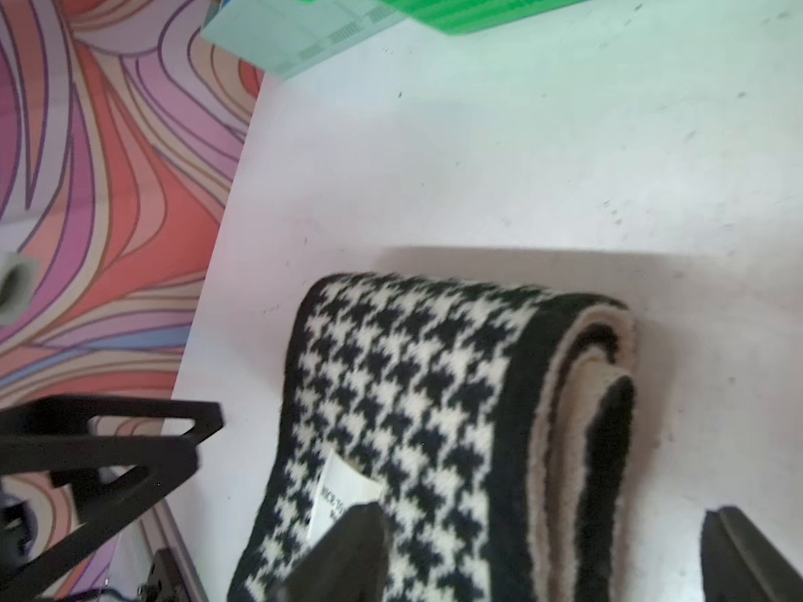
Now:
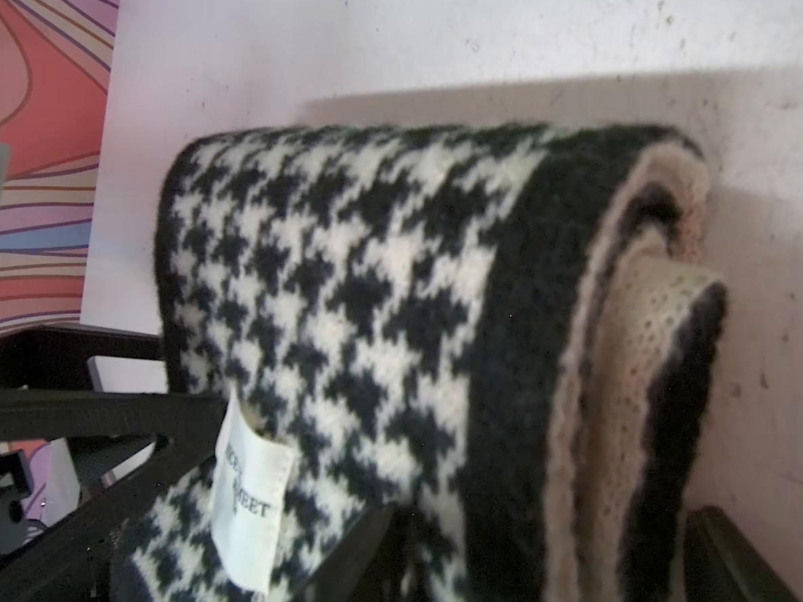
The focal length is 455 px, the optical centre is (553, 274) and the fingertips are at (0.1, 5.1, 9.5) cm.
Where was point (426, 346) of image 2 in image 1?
[471, 409]
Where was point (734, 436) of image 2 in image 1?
[656, 470]
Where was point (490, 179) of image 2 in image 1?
[508, 321]
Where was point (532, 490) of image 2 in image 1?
[527, 485]
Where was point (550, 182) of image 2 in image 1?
[535, 326]
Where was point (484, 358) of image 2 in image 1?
[502, 412]
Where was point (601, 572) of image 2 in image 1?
[563, 542]
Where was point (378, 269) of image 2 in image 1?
[447, 368]
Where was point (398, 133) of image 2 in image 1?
[460, 288]
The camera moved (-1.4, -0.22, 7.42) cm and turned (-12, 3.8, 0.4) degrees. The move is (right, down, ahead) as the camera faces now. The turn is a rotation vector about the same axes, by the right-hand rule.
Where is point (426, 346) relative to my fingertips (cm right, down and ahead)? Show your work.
In image 1: (471, 409)
Lens distortion: small, but non-square pixels can throw off triangulation
Depth by eye ≈ 8.9 cm
Right of the camera = (x - centre x) * depth / focal length = (426 - 553) * 8.9 / 455 = -2.5 cm
Down from the camera = (y - centre y) * depth / focal length = (346 - 274) * 8.9 / 455 = 1.4 cm
From the fingertips = (right, down, depth) - fingertips = (-2.5, 1.4, 8.9) - (0.1, 5.1, 9.5) = (-2.6, -3.7, -0.6) cm
Between the fingers? no
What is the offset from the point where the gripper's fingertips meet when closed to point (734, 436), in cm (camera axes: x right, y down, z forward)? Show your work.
In image 1: (656, 470)
Lens distortion: small
With the camera's turn undone = (656, 470) rotated by (12, -3.8, -0.4) degrees = (620, 363)
Shift in x = 620 - 734 = -114 px
Pixels from centre = 620 - 553 = 67 px
Depth = (focal length * move right - pixels from centre * move ahead) / shift = (455 * (-1.4) - 67 * 7.42) / (-114) = (-637 - 497.14) / (-114) = -1134.14 / (-114) = 9.9 cm
Right of the camera ≈ 4.0 cm
Down from the camera ≈ 3.3 cm
From the fingertips = (right, down, depth) - fingertips = (4.0, 3.3, 9.9) - (0.1, 5.1, 9.5) = (3.9, -1.8, 0.4) cm
Between the fingers? maybe
